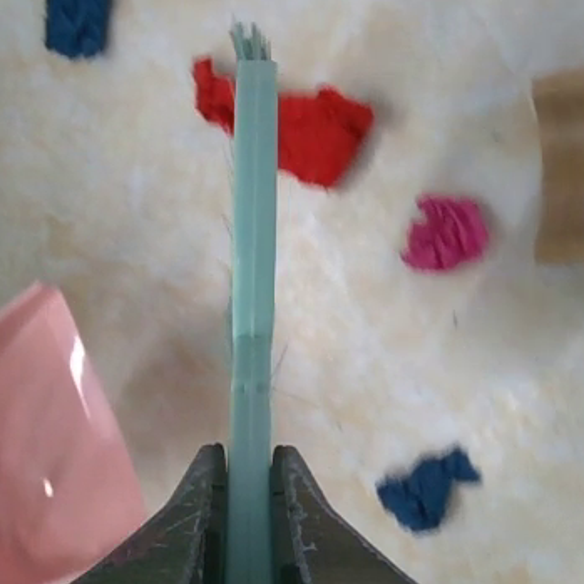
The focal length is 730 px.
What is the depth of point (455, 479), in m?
0.349
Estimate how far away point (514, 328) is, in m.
0.327
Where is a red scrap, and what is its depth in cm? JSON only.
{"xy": [325, 121], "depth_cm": 34.9}
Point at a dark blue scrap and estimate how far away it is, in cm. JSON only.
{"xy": [414, 494], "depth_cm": 35.9}
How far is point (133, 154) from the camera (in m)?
0.445
